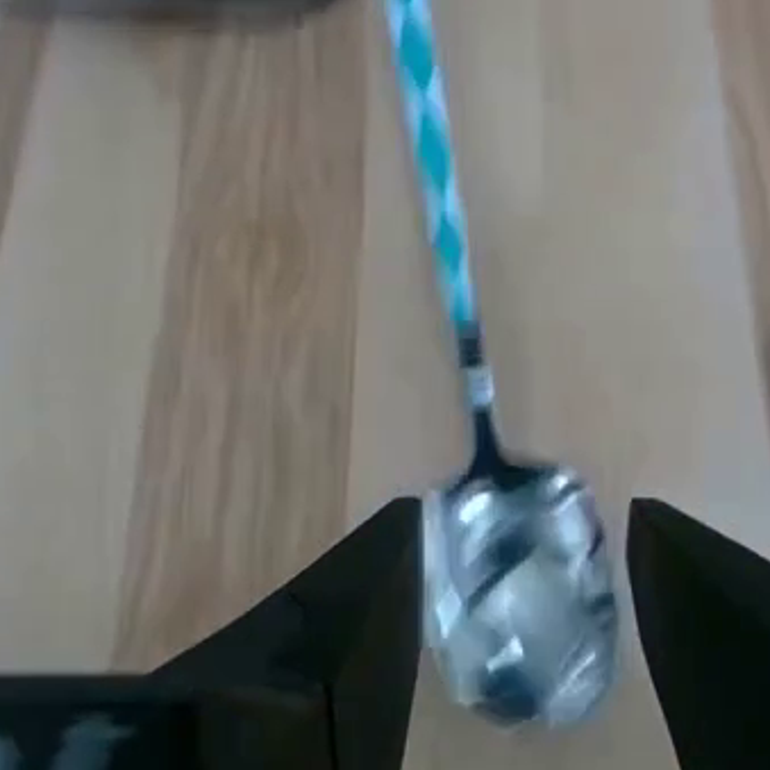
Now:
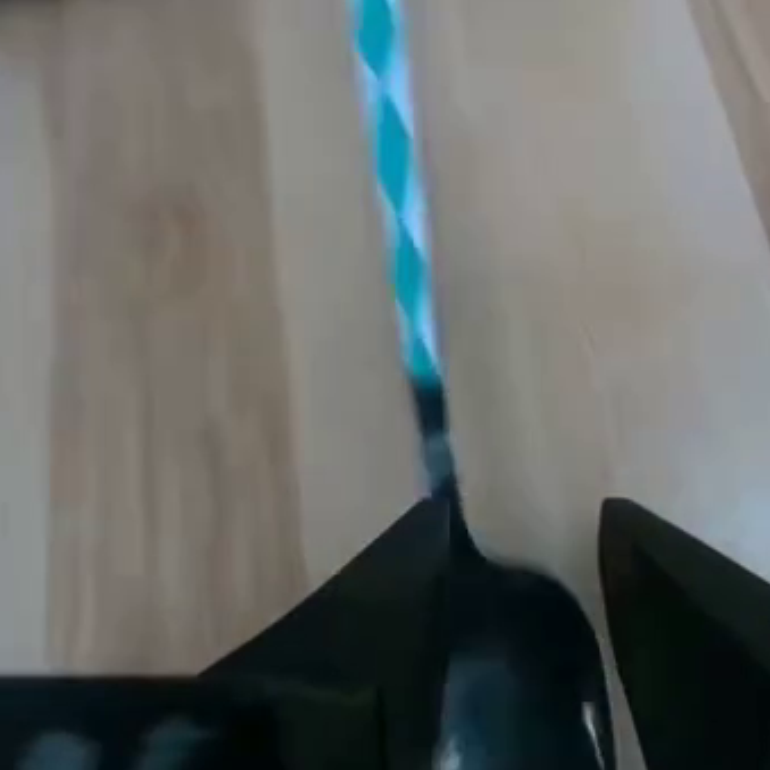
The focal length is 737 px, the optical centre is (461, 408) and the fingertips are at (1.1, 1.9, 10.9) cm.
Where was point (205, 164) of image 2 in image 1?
[310, 199]
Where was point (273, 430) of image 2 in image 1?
[334, 434]
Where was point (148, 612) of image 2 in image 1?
[209, 576]
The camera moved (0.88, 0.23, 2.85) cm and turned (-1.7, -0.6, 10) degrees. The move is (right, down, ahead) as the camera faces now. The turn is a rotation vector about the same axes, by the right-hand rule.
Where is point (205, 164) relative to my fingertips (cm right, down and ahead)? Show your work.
In image 1: (310, 199)
Lens distortion: small
With the camera's turn undone = (310, 199) rotated by (1.7, 0.6, -10) degrees = (281, 205)
Shift in x = 281 - 205 = 76 px
Pixels from centre = 281 - 461 = -180 px
Depth = (focal length · move right - pixels from centre · move ahead) / shift = (737 · 0.88 - (-180) · 2.85) / 76 = (648.56 - (-513)) / 76 = 1161.56 / 76 = 15.3 cm
Right of the camera = (x - centre x) · depth / focal length = (205 - 461) · 15.3 / 737 = -5.3 cm
Down from the camera = (y - centre y) · depth / focal length = (164 - 408) · 15.3 / 737 = -5.1 cm
Offset = (right, down, depth) - fingertips = (-5.3, -5.1, 15.3) - (1.1, 1.9, 10.9) = (-6.4, -7.0, 4.4) cm
Would the fingertips close on that exact spot? no
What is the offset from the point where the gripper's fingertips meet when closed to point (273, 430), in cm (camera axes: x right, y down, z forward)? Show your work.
In image 1: (334, 434)
Lens distortion: small
With the camera's turn undone = (334, 434) rotated by (1.7, 0.6, -10) degrees = (347, 433)
Shift in x = 347 - 273 = 74 px
Pixels from centre = 347 - 461 = -114 px
Depth = (focal length · move right - pixels from centre · move ahead) / shift = (737 · 0.88 - (-114) · 2.85) / 74 = (648.56 - (-324.9)) / 74 = 973.46 / 74 = 13.2 cm
Right of the camera = (x - centre x) · depth / focal length = (273 - 461) · 13.2 / 737 = -3.4 cm
Down from the camera = (y - centre y) · depth / focal length = (430 - 408) · 13.2 / 737 = 0.4 cm
Offset = (right, down, depth) - fingertips = (-3.4, 0.4, 13.2) - (1.1, 1.9, 10.9) = (-4.5, -1.5, 2.3) cm
Would the fingertips close on that exact spot? no
